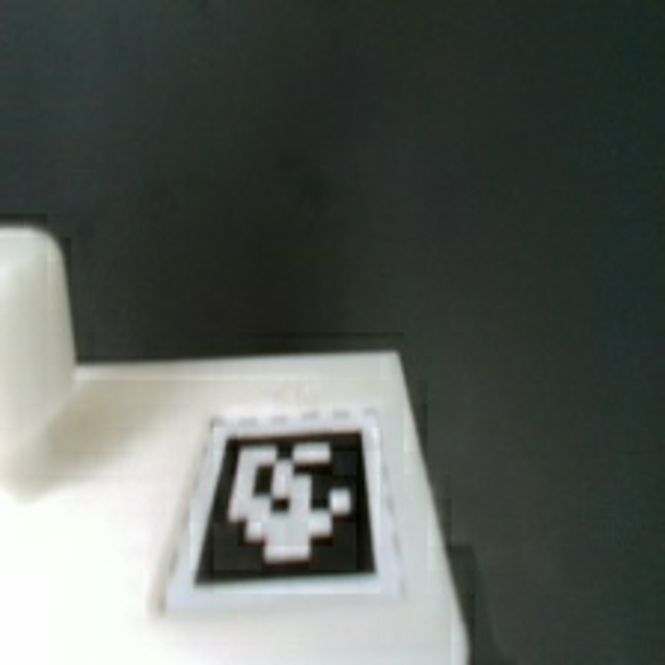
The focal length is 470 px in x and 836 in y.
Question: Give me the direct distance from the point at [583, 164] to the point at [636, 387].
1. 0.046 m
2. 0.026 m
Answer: 1

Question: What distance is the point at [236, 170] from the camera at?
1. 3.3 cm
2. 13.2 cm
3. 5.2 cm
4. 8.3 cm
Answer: 2

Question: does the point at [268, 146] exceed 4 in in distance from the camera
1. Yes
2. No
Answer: 1

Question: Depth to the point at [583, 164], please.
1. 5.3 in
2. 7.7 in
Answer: 1

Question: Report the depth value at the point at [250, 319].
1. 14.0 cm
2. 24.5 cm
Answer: 1

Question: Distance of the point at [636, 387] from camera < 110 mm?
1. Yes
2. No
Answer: 2

